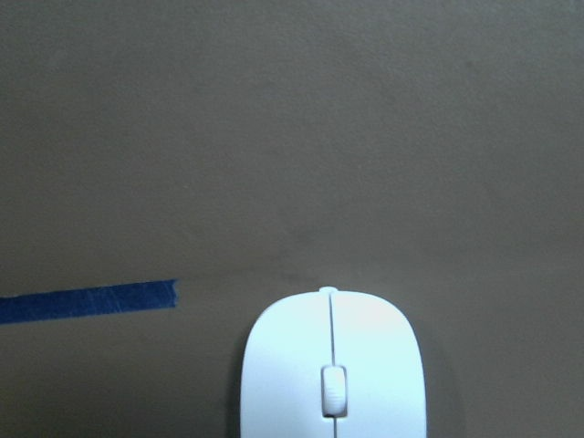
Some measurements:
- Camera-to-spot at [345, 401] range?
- 12.3 centimetres
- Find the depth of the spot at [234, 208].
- 13.7 centimetres
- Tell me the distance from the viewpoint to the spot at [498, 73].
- 13.0 centimetres
